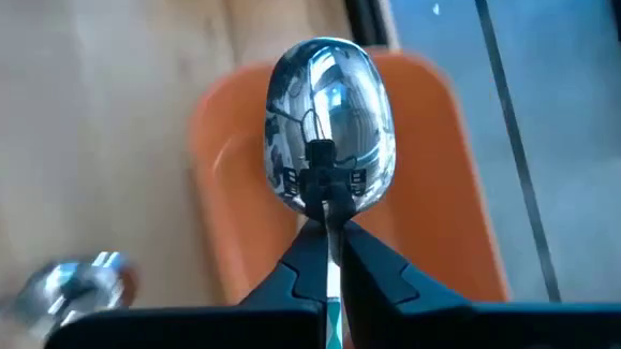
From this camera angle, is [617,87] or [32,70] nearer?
[32,70]

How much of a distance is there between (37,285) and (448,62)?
5.188 feet

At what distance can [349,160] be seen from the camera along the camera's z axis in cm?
9.3

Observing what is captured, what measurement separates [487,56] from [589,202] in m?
0.89

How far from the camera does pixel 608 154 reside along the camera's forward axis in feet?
5.95

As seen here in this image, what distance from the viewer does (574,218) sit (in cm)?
164.4

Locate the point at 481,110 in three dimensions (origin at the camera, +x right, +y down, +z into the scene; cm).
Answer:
(73.9, -27.9, 150.8)

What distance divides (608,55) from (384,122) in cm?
254.2

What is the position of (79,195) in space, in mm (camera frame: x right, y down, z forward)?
(-126, 12, 187)

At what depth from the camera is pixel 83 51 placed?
0.644 ft

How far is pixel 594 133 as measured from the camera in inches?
70.59

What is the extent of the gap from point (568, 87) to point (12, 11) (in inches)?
86.26

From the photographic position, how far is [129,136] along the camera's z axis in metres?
0.20

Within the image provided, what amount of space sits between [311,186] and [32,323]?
176 millimetres

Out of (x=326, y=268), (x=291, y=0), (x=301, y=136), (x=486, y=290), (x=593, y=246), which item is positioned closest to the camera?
(x=326, y=268)

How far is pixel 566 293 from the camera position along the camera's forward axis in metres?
1.56

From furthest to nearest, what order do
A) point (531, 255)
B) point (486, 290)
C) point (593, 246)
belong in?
point (593, 246) > point (531, 255) > point (486, 290)

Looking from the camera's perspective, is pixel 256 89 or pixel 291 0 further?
pixel 291 0

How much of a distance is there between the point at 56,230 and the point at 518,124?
5.891 ft

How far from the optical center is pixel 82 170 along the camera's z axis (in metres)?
0.19

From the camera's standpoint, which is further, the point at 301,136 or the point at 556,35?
the point at 556,35

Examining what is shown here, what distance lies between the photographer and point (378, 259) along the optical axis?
7.6 cm

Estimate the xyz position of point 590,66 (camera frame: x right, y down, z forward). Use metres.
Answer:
(1.497, -0.580, 1.854)
